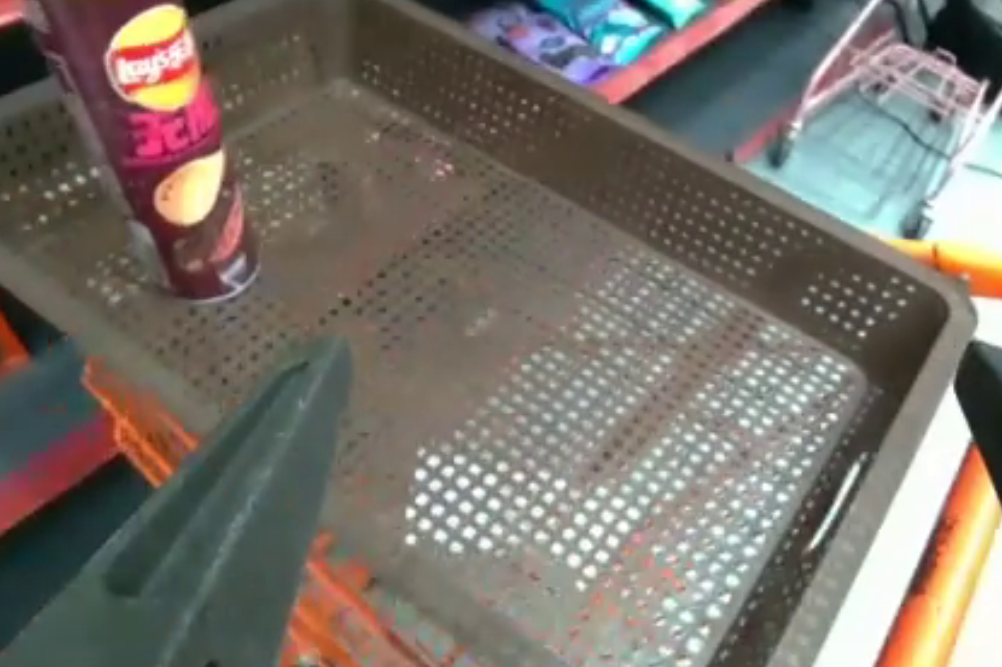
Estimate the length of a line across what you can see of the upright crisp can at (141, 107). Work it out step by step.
True size ≈ 5.9 cm
Opposite edges: (84, 136), (203, 77)
Size in pixels = √((203 − 84)² + (136 − 77)²) = 133 px
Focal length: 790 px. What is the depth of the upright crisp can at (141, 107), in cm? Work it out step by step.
Depth = focal length × true size / size in pixels = 790 × 5.9 / 133 = 35.0 cm
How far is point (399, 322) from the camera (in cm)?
47.1
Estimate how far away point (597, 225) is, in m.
0.54
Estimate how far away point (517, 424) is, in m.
0.45
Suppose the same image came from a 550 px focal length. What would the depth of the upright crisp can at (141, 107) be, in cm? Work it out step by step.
Depth = focal length × true size / size in pixels = 550 × 5.9 / 133 = 24.4 cm
